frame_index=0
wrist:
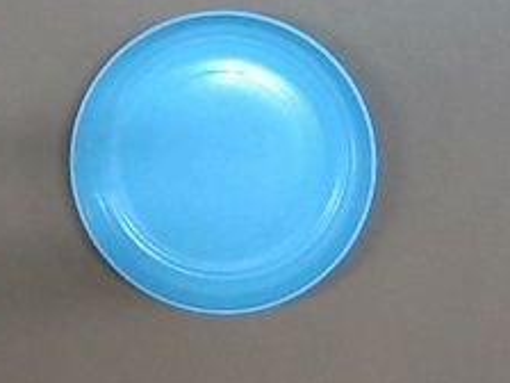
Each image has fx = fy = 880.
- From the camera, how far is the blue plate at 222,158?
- Roughly 58.5 cm.
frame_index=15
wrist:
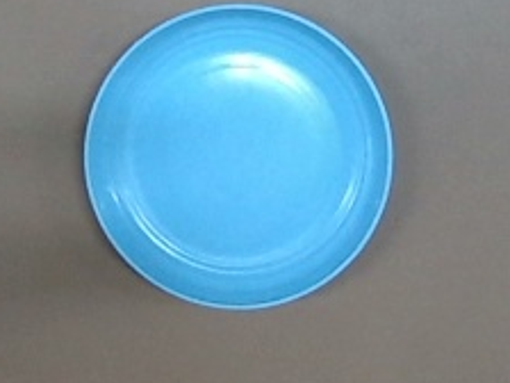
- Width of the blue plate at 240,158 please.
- Roughly 20.0 cm.
